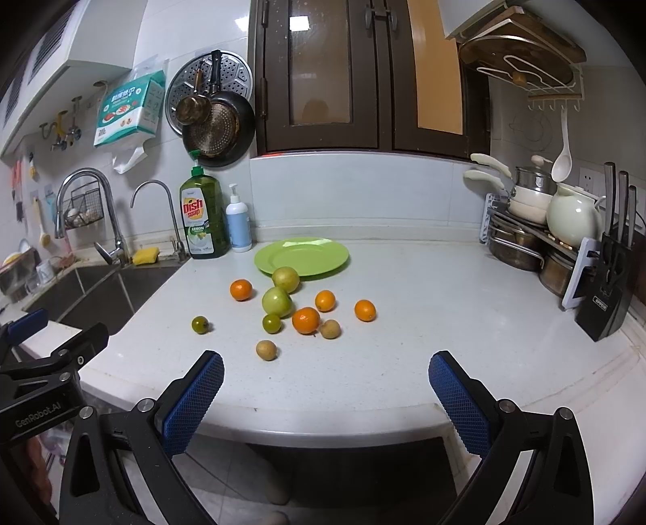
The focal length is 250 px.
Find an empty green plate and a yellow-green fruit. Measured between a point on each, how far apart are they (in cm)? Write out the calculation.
Empty green plate: at (300, 256), depth ≈ 60.6 cm
Yellow-green fruit: at (285, 279), depth ≈ 44.1 cm
Offset in the image plane ≈ 5.5 cm
Depth offset = 60.6 - 44.1 = 16.5 cm
Distance = sqrt(offset in the image plane^2 + depth offset^2) = sqrt(5.5^2 + 16.5^2) = 17.4 cm
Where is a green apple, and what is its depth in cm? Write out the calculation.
Location: (277, 302)
Opposite edges: (267, 291), (286, 316)
Size in the image = sqrt((286 - 267)^2 + (316 - 291)^2) = 31 px
Actual size ≈ 4.9 cm
Depth = focal length * actual size / size in the image = 250 * 4.9 / 31 = 39.5 cm
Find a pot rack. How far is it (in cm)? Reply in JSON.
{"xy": [532, 234], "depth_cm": 46.9}
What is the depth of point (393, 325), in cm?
37.8
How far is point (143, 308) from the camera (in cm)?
41.7
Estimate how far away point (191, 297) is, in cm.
45.5
